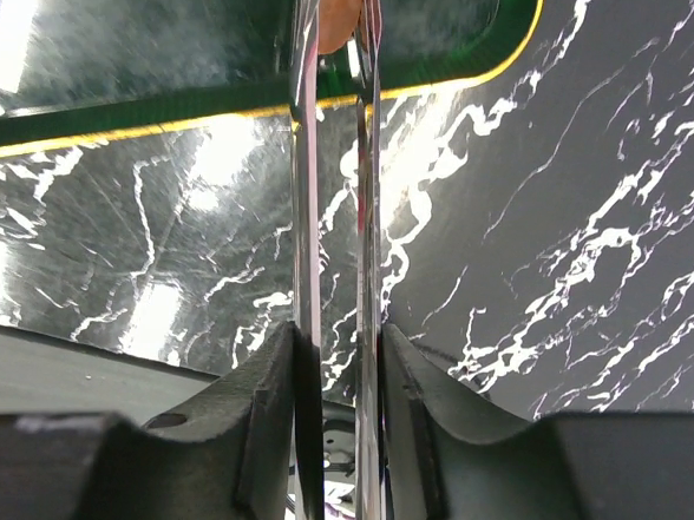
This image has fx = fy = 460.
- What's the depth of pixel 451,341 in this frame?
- It's about 13.4 inches away.
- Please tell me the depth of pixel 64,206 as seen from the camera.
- About 9.3 inches.
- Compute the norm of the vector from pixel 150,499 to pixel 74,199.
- 9.2 inches or so.
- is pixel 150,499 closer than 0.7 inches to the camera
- nope
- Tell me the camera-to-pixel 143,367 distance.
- Pixel 143,367 sits about 12.0 inches away.
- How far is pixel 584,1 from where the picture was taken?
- Its depth is about 8.7 inches.
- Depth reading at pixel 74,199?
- That's 9.2 inches.
